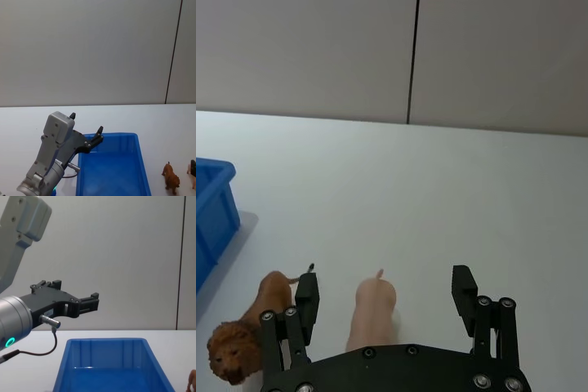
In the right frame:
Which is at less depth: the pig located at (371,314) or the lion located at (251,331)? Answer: lion
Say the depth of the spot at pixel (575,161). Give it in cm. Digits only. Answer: 47.0
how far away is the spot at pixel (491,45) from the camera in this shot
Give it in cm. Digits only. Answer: 46.9
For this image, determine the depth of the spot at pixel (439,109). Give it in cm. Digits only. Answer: 53.6
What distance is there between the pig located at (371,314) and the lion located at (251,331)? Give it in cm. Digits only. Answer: 7.9
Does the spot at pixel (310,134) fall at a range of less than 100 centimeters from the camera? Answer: Yes.
